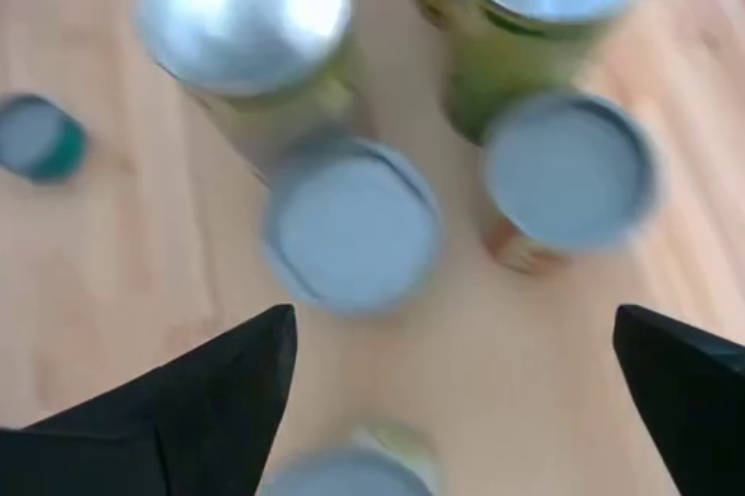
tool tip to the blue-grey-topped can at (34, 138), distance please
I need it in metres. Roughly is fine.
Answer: Estimated at 0.42 meters.
